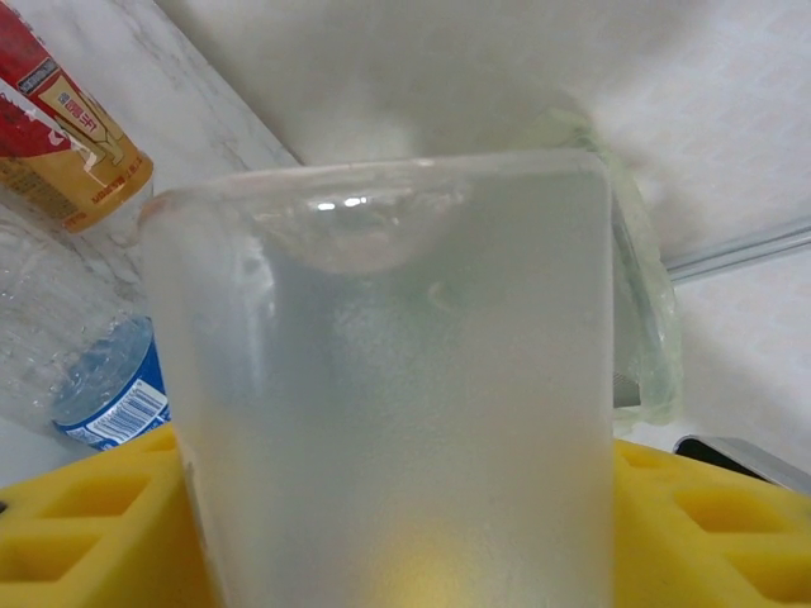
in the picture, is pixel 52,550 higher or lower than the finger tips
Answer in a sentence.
In the picture, pixel 52,550 appears lower than the finger tips.
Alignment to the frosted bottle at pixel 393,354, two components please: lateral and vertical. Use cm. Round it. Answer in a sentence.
Correction is 0 cm left and 4 cm up.
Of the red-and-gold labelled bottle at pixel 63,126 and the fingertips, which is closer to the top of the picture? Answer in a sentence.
The red-and-gold labelled bottle at pixel 63,126 is closer to the top edge than the fingertips.
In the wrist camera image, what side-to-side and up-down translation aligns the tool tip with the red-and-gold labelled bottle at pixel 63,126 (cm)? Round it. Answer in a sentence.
Slide 16 cm left and 3 cm up.
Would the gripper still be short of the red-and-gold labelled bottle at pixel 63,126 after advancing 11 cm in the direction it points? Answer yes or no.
Yes
